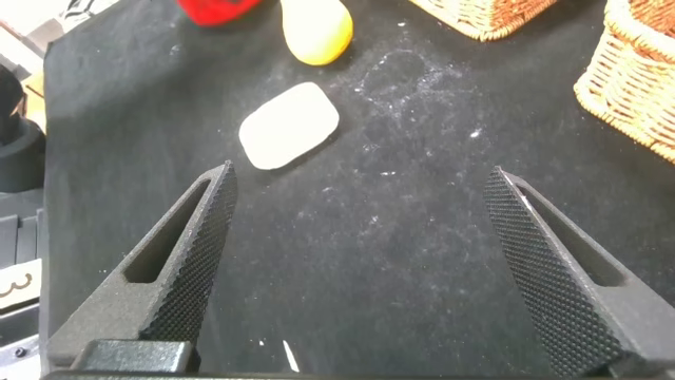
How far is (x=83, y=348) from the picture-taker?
2.48 inches

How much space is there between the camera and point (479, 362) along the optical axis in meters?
0.193

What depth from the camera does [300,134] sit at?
304mm

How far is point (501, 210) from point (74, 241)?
39.4 centimetres

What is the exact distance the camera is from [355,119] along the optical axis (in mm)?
308

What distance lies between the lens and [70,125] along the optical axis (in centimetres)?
45.4

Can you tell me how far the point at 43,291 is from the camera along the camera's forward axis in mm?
324

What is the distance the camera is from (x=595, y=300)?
0.070m

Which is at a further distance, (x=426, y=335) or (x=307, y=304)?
(x=307, y=304)

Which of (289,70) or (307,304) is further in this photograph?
(289,70)

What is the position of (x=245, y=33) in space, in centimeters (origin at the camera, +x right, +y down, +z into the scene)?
(-11.5, -20.4, 43.5)

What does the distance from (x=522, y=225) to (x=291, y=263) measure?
187 millimetres

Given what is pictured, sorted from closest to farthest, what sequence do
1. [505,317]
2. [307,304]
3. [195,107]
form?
[505,317], [307,304], [195,107]

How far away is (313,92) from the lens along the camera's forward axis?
32.0 centimetres

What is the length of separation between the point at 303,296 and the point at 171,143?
238 mm

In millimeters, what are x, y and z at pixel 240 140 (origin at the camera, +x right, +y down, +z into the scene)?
(-93, -52, 340)

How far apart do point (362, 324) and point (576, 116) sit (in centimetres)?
21.3

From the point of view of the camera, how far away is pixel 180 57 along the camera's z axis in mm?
451

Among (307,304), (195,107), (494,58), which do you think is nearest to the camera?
(307,304)

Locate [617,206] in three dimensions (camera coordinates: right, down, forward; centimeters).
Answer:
(17.5, 0.8, 21.1)

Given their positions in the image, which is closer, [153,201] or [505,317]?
[505,317]

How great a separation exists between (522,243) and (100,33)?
2.312ft

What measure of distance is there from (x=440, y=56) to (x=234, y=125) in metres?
0.212
